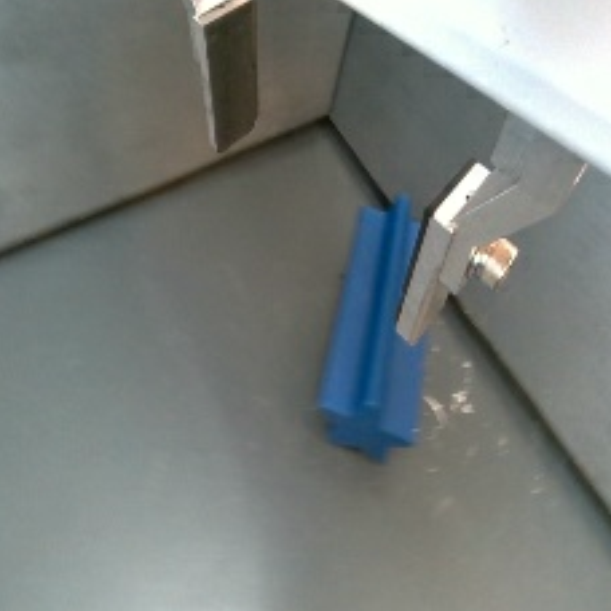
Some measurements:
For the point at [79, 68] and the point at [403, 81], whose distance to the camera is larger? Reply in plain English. That's the point at [403, 81].
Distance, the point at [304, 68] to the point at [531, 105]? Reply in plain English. My estimate is 25.3 centimeters.
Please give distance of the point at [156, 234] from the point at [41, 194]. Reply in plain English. Best guess: 6.8 centimeters.
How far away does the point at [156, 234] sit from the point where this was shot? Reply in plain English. About 25.8 centimeters.
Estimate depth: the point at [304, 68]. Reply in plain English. I'd estimate 29.7 centimeters.
